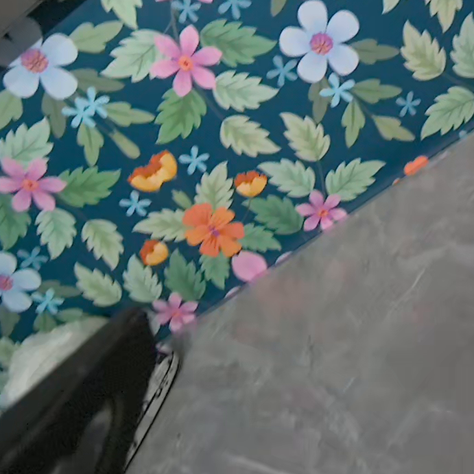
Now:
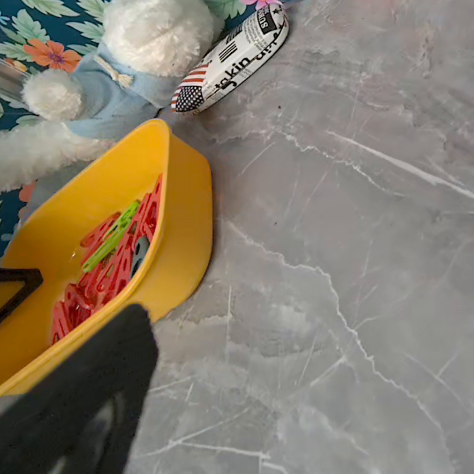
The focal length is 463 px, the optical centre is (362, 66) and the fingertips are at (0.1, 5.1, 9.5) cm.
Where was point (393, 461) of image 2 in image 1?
out of view
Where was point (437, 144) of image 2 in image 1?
[313, 445]
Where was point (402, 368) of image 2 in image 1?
out of view
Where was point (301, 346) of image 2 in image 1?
out of view
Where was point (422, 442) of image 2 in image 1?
out of view
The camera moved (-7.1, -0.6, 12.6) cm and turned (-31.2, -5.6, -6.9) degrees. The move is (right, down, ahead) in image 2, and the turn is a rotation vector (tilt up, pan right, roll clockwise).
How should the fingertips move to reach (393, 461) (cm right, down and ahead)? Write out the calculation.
Same point in image 1: out of view, so can't triangulate
Depth by eye ≈ 24.8 cm
Right of the camera ≈ 1.6 cm
Down from the camera ≈ 19.8 cm
Offset = (right, down, depth) − fingertips = (1.6, 19.8, 24.8) − (0.1, 5.1, 9.5) = (1.5, 14.7, 15.3) cm
Would the fingertips close on that exact spot? no
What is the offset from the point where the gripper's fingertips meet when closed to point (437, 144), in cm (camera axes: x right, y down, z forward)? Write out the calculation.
Same point in image 1: (313, 445)
Lens distortion: small
Without the rotation = (313, 445) rotated by (31.2, 5.6, 6.9) degrees = (343, 127)
Shift in x = 343 − 437 = -94 px
Pixels from centre = 343 − 362 = -19 px
Depth = (focal length × move right − pixels from centre × move ahead) / shift = (463 × (-7.1) − (-19) × 12.6) / (-94) = (-3287.3 − (-239.4)) / (-94) = -3047.9 / (-94) = 32.4 cm
Right of the camera ≈ 5.2 cm
Down from the camera ≈ 5.1 cm
Offset = (right, down, depth) − fingertips = (5.2, 5.1, 32.4) − (0.1, 5.1, 9.5) = (5.1, 0.0, 22.9) cm
Would the fingertips close on that exact spot? no
